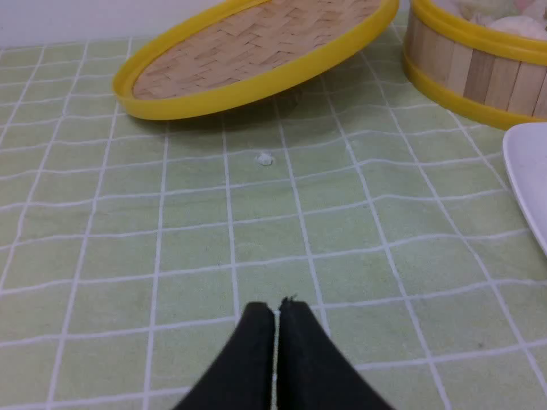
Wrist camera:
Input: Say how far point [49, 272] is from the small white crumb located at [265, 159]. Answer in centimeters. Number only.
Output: 17.2
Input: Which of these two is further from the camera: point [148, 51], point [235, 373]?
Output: point [148, 51]
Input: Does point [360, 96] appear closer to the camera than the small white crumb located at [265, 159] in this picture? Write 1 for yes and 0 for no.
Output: 0
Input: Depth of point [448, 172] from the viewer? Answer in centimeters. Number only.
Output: 37.0
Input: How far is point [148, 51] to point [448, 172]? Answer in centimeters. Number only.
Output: 31.9
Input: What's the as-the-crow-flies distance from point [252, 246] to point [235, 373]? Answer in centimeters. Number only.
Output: 24.2
